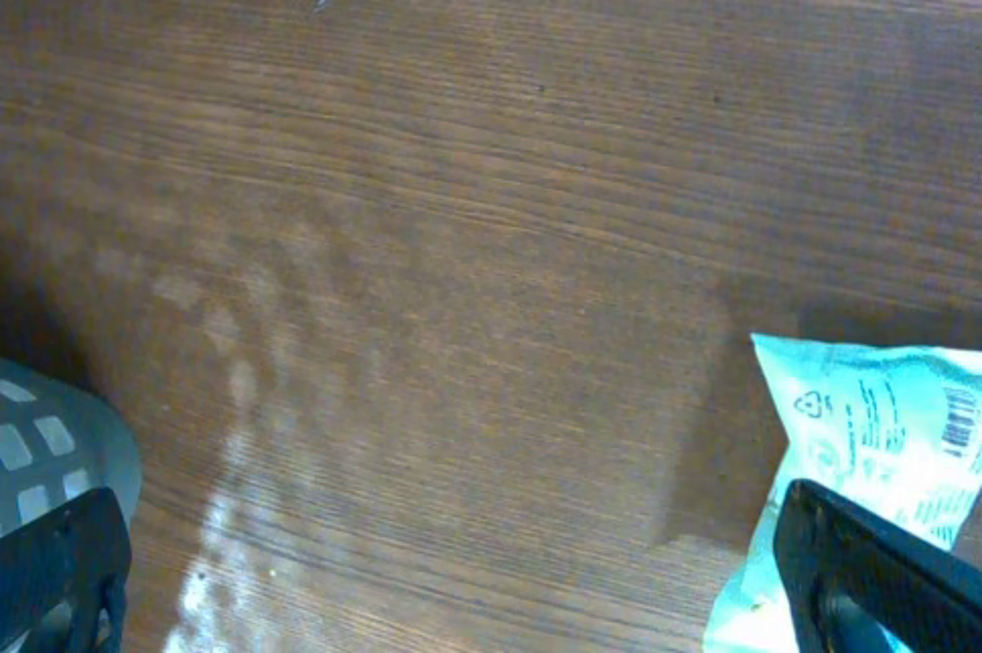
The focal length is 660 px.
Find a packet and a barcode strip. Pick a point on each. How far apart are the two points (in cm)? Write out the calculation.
Packet: pixel (897, 412), depth ~ 20.8 cm
Barcode strip: pixel (962, 402), depth ~ 20.9 cm
Gap in the image plane ~ 2.2 cm
Depth gap = 20.9 - 20.8 = 0.1 cm
Straight-line distance = sqrt(gap in the image plane**2 + depth gap**2) = sqrt(2.2**2 + 0.1**2) = 2.2 cm
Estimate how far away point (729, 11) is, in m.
0.25
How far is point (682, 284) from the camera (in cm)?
25.7
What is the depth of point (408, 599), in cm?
28.4
